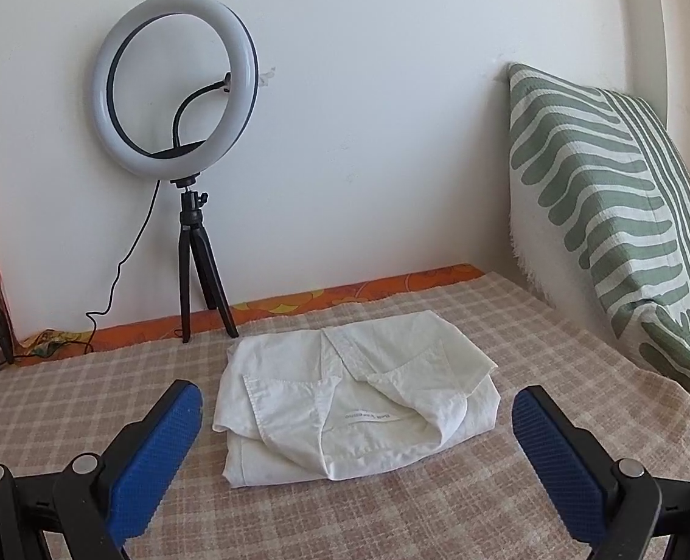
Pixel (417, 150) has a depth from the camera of 64.9 centimeters.
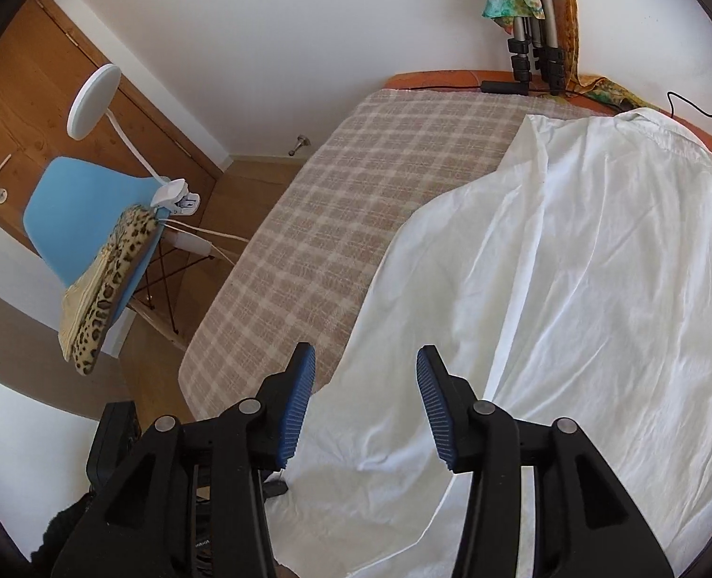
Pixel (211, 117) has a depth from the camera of 107.2 centimeters.
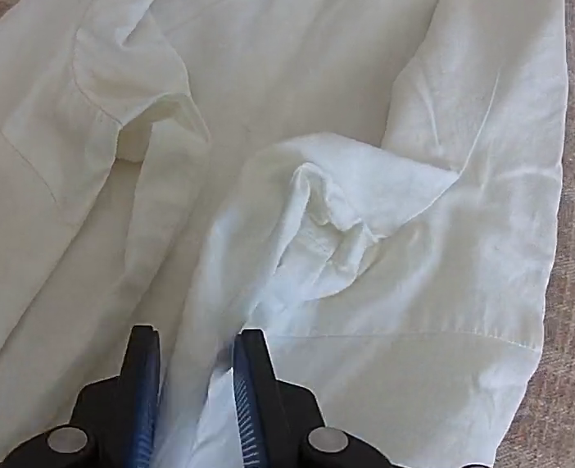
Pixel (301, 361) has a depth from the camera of 15.1 centimeters.
